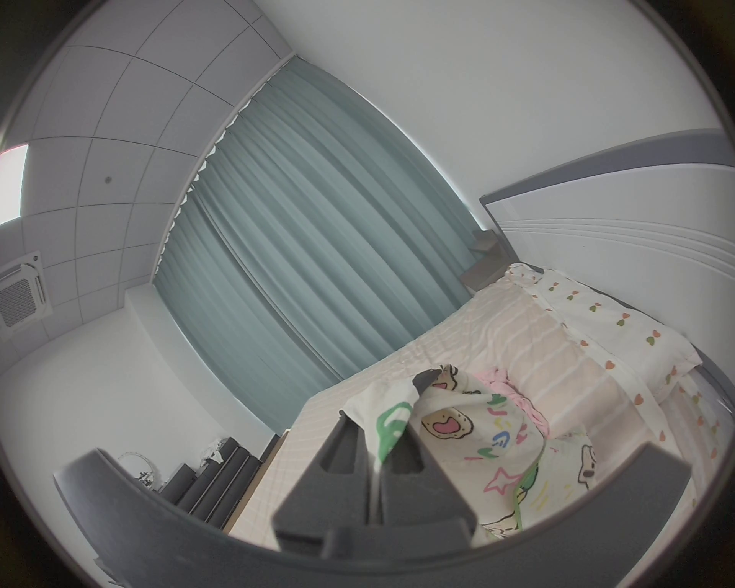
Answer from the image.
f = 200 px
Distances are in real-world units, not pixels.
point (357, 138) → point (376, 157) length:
21.4 cm
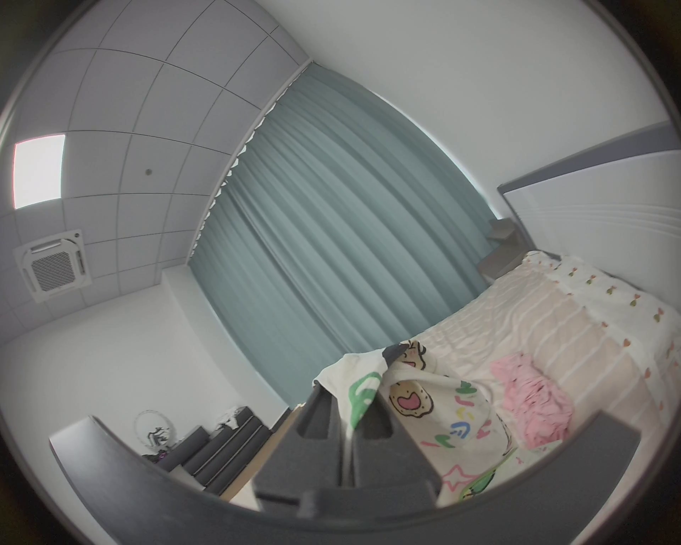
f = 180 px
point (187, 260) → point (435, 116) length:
362.2 cm
